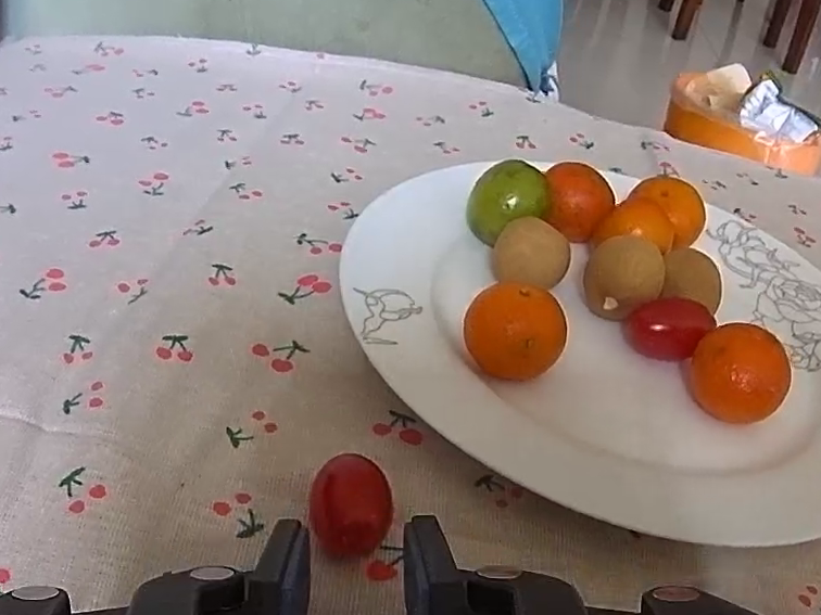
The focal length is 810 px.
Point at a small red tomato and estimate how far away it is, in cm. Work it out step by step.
Pixel: (348, 496)
Edges: (350, 453), (350, 555)
Apparent size = 555 - 453 = 102 px
Physical size ≈ 2.4 cm
Distance = focal length × physical size / apparent size = 810 × 2.4 / 102 = 19.1 cm
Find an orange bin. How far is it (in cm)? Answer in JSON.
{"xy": [691, 119], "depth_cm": 79.9}
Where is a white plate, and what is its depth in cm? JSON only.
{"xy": [607, 433], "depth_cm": 22.3}
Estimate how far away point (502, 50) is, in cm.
41.6
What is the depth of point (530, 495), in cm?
21.0
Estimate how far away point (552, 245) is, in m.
0.27
